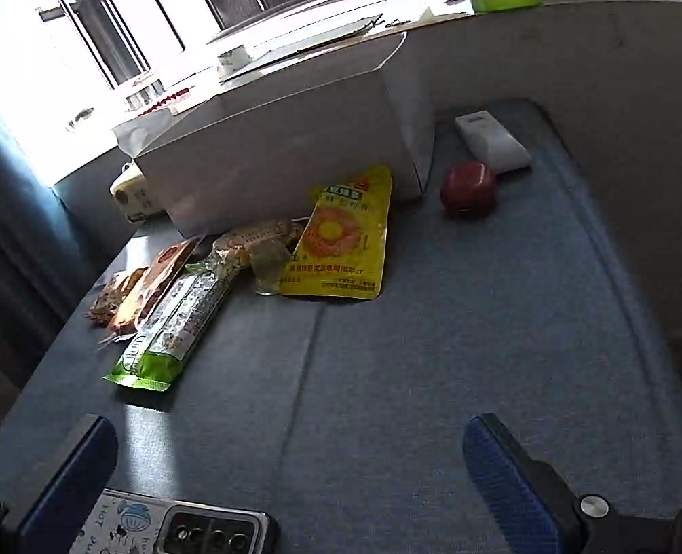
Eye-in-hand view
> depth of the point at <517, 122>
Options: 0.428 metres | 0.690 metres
0.428 metres
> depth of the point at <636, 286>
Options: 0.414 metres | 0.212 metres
0.212 metres
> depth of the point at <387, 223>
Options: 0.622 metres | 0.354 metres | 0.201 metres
0.354 metres
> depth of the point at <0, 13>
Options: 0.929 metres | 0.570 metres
0.570 metres
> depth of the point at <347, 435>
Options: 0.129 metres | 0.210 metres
0.210 metres
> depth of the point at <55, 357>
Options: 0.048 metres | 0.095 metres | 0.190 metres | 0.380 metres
0.380 metres
